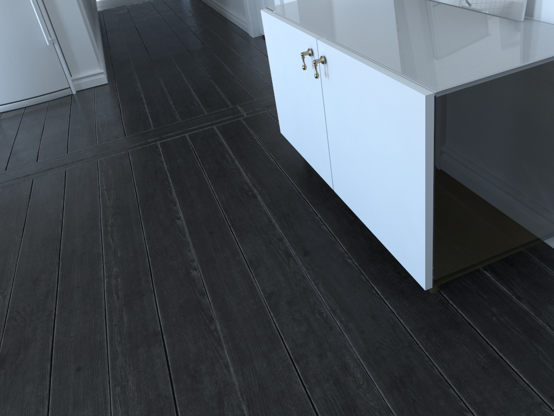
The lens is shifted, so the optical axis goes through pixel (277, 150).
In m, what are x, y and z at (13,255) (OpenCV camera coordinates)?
(-1.12, 0.45, 2.03)

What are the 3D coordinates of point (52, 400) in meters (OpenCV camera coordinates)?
(-0.65, 0.72, 1.38)

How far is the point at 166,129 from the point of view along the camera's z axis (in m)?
2.92

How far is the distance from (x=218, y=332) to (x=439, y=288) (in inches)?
28.2

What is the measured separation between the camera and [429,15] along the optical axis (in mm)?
6365

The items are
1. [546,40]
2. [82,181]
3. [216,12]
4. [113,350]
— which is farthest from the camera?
[546,40]

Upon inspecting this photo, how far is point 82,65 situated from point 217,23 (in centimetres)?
177

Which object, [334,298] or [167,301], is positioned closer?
[334,298]

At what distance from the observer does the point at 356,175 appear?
5.28 ft

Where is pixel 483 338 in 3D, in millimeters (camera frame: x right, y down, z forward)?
(587, 533, 1355)

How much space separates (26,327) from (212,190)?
0.94 metres

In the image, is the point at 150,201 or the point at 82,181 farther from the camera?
the point at 82,181

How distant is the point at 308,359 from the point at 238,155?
1.30 m

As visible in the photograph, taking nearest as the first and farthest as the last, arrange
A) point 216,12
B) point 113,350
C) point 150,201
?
1. point 113,350
2. point 150,201
3. point 216,12

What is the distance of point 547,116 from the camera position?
28.3ft

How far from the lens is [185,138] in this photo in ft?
9.11

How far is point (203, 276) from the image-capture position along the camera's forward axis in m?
1.74

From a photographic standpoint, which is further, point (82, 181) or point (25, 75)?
point (25, 75)

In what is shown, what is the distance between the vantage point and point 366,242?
5.78ft

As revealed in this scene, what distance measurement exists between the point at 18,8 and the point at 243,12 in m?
1.96

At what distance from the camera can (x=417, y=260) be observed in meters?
1.36

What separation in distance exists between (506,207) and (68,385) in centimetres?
873

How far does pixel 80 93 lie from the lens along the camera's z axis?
3.79m
